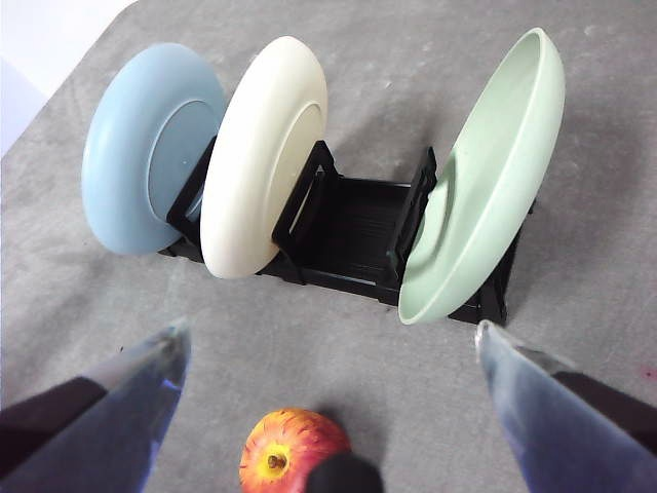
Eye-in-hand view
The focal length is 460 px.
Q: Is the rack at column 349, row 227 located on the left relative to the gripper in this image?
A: no
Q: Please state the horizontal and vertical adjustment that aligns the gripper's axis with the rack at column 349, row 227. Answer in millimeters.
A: right 13 millimeters / down 72 millimeters
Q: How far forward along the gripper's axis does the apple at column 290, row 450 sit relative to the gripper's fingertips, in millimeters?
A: 112 millimeters
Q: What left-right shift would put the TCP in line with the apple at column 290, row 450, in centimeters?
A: left 2.9 centimeters
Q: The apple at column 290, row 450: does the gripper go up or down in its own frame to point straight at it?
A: down
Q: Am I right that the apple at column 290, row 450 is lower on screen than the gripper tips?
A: yes
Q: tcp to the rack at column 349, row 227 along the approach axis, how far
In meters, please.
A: 0.305 meters
